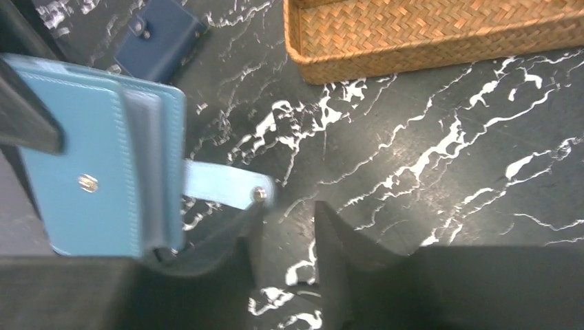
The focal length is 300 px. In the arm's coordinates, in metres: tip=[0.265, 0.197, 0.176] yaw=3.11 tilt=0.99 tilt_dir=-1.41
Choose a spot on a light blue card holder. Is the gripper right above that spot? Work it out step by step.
Light blue card holder: at (110, 187)
Where the gripper would land: (327, 199)
Offset right in the picture ≈ -0.072 m
Offset up in the picture ≈ 0.008 m
Picture right, in the arm's axes = (cos(yaw), sin(yaw)) = (cos(3.11), sin(3.11)) = (-1.000, 0.032)
Picture up, in the arm's axes = (-sin(yaw), cos(yaw)) = (-0.032, -1.000)
Move = offset right × picture right + offset up × picture up = -0.072 × (-1.000, 0.032) + 0.008 × (-0.032, -1.000) = (0.072, -0.010) m
Target = tip + move = (0.265, 0.197) + (0.072, -0.010) = (0.337, 0.187) m
Length of the move = √(0.072² + (-0.010)²) = 0.073 m
Lined up (within 0.02 m)? 0.073 ≥ 0.02, so no
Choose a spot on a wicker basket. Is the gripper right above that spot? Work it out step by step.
Wicker basket: at (353, 38)
Where the gripper would land: (327, 199)
Offset right in the picture ≈ 0.032 m
Offset up in the picture ≈ 0.162 m
Picture right, in the arm's axes = (cos(yaw), sin(yaw)) = (cos(3.11), sin(3.11)) = (-1.000, 0.032)
Picture up, in the arm's axes = (-sin(yaw), cos(yaw)) = (-0.032, -1.000)
Move = offset right × picture right + offset up × picture up = 0.032 × (-1.000, 0.032) + 0.162 × (-0.032, -1.000) = (-0.037, -0.161) m
Target = tip + move = (0.265, 0.197) + (-0.037, -0.161) = (0.228, 0.036) m
Length of the move = √((-0.037)² + (-0.161)²) = 0.165 m
Lined up (within 0.02 m)? 0.165 ≥ 0.02, so no
